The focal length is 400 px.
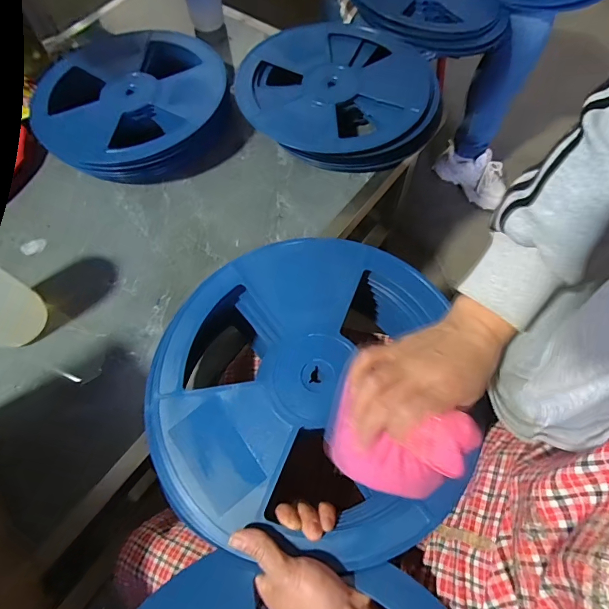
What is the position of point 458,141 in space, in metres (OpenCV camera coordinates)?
(0.440, -0.464, 1.134)

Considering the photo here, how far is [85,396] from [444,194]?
46.20 inches

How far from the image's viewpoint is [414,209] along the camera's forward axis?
1.177 m

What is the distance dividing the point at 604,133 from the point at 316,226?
406mm

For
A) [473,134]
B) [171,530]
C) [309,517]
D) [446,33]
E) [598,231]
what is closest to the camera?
[598,231]

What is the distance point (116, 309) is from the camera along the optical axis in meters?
0.584

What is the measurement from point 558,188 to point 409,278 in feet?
0.549

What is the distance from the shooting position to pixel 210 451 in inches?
14.77

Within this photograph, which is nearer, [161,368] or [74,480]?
[161,368]

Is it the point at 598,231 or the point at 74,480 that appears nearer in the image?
the point at 598,231

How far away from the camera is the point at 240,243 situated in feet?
2.020

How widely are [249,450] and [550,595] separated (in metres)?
0.245

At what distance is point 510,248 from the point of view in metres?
0.333

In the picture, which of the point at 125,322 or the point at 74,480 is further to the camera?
the point at 125,322

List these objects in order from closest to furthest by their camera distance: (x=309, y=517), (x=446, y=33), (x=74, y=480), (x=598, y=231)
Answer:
(x=598, y=231) < (x=309, y=517) < (x=74, y=480) < (x=446, y=33)

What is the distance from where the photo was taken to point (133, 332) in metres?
0.566

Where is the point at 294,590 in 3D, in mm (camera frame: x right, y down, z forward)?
(-7, 222, 309)

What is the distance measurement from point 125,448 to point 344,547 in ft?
1.000

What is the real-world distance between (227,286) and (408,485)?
0.877 ft

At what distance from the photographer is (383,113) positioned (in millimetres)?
653

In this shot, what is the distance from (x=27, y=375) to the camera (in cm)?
54.2

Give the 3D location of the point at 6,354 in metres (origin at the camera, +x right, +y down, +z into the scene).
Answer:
(-0.414, 0.069, 0.553)

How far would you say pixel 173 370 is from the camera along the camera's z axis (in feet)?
1.335
